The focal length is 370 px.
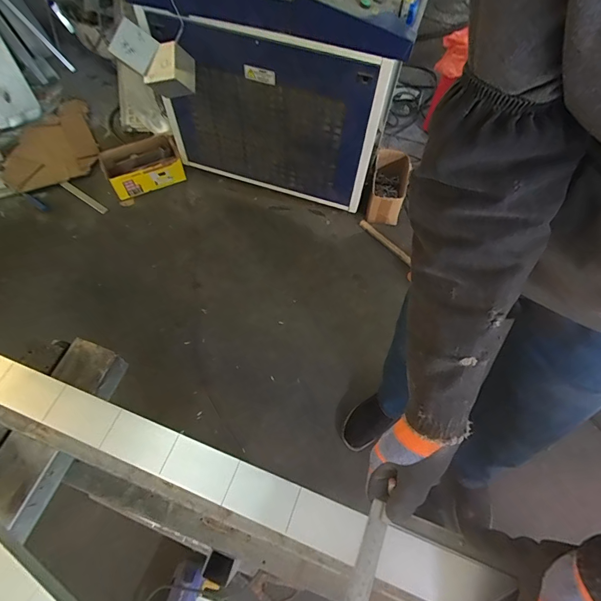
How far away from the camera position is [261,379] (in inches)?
48.06

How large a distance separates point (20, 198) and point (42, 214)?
147 mm

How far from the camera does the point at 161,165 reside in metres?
1.49

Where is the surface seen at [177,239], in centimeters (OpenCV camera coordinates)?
(-46.7, -23.0, 141.9)

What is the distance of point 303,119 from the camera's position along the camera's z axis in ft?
3.73

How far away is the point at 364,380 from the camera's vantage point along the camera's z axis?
1203 mm

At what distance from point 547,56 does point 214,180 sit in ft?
4.75

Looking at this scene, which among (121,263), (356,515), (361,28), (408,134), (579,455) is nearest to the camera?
(356,515)

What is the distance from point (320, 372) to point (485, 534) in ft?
2.79

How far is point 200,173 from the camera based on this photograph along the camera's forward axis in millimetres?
1540

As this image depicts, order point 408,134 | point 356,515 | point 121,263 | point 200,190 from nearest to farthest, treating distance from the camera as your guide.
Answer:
point 356,515 → point 121,263 → point 200,190 → point 408,134

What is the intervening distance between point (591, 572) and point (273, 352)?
3.279ft

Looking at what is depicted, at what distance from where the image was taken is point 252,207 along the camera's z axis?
148.9cm

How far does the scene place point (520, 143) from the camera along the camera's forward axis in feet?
0.91

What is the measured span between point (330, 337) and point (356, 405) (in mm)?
242

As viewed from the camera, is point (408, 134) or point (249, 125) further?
point (408, 134)

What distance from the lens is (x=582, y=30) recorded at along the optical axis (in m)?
0.20

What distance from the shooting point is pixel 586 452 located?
111.4cm

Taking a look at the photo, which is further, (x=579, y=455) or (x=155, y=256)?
(x=155, y=256)

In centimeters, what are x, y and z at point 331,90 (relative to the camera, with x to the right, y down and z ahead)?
(8.7, -58.9, 104.9)

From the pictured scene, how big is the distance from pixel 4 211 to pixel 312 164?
3.957 feet

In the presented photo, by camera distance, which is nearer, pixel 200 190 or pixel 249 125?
pixel 249 125

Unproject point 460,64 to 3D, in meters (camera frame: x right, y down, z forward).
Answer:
(0.608, -0.898, 1.423)
